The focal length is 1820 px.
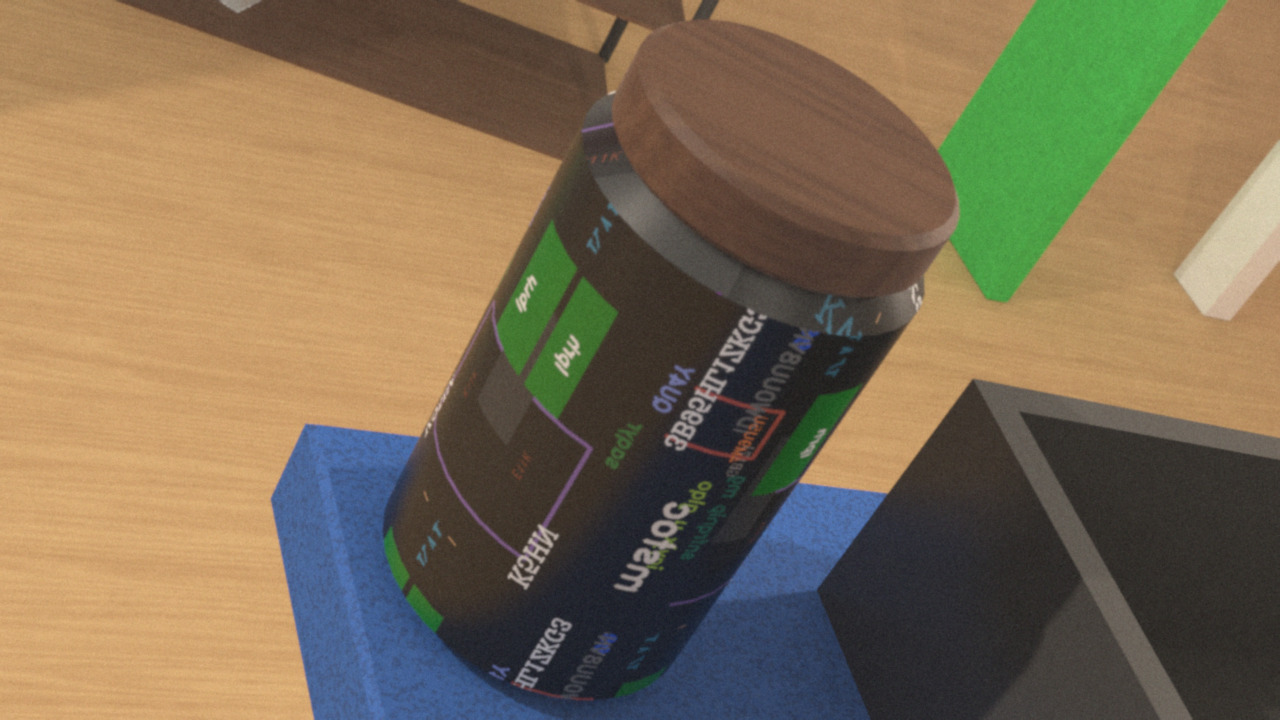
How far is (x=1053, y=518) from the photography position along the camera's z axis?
0.39 meters

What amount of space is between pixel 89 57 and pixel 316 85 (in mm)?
284

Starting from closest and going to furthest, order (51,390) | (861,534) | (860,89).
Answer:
1. (860,89)
2. (861,534)
3. (51,390)

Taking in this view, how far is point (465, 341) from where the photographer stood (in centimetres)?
198.9

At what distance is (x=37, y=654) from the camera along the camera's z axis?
143.8cm

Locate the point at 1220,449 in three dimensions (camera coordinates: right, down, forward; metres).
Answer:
(0.143, 0.022, 0.447)

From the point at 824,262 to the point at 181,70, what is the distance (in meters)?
1.93

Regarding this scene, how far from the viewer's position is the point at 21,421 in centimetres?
161.4

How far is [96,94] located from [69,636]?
2.557 ft

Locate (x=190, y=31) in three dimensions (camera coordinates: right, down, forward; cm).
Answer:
(-54.5, -39.9, 220.8)

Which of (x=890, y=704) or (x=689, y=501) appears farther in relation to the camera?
(x=890, y=704)

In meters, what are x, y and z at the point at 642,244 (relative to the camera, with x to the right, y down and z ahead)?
(0.000, -0.021, 0.324)

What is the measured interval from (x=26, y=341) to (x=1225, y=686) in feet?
4.59

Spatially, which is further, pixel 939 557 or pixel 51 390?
pixel 51 390

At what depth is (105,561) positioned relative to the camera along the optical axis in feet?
5.05

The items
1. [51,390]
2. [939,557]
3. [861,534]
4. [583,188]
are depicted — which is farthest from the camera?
[51,390]

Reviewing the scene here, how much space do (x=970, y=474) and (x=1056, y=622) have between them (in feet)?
0.15

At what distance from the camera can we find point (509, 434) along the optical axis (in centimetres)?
35.6

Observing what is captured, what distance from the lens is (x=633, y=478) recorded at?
347mm

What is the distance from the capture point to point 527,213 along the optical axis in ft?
7.34

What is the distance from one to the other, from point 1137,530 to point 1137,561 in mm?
13

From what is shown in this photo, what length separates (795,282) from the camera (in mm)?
323
